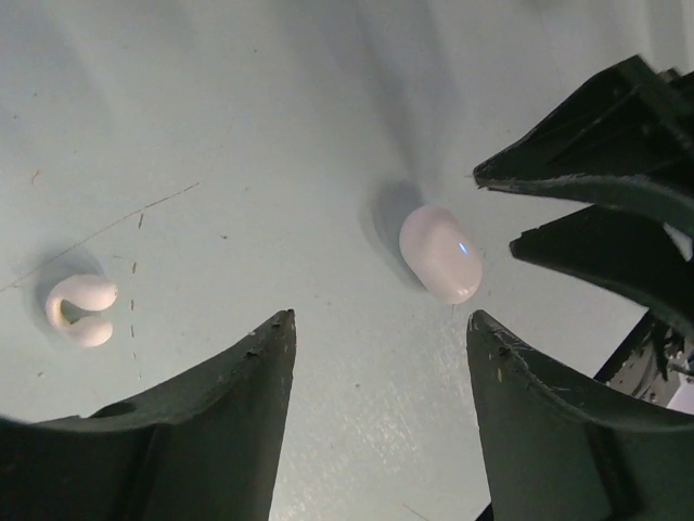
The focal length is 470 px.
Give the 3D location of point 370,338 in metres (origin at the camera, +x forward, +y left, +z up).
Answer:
(0.270, -0.014, -0.045)

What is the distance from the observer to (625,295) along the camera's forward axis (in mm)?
218

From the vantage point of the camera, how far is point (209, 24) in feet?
0.662

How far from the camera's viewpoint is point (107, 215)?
0.627 ft

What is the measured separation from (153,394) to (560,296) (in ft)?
1.165

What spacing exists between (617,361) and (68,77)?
48.6cm

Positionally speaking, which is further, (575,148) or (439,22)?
(439,22)

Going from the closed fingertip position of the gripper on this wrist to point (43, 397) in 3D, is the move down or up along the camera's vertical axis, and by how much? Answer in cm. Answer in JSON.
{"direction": "down", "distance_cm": 3.3}

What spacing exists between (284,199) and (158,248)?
0.200ft

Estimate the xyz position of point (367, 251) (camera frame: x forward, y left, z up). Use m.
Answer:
(0.261, -0.012, 0.005)

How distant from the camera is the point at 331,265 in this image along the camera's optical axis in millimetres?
249

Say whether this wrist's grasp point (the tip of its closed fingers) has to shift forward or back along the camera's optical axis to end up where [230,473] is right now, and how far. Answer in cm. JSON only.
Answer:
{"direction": "back", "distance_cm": 6.1}

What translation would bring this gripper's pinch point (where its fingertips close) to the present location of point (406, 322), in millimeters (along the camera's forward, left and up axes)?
(134, -26, -19)

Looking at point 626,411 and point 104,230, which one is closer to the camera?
point 626,411

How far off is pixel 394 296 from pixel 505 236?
10.5cm

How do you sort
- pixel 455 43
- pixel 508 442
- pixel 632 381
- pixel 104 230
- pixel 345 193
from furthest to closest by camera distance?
pixel 632 381, pixel 455 43, pixel 345 193, pixel 104 230, pixel 508 442

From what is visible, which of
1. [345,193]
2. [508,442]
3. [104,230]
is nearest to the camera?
[508,442]

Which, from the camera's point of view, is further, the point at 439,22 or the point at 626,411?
the point at 439,22

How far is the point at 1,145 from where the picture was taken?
0.171 metres

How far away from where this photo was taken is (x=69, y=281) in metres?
0.182

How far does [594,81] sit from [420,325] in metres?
0.164

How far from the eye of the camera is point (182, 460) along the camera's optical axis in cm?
6.8

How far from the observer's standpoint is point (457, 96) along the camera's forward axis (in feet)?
0.925

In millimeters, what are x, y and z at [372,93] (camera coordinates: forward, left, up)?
(249, -14, 89)

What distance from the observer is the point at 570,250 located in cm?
23.9

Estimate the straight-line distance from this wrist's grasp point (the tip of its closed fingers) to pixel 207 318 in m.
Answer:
0.101
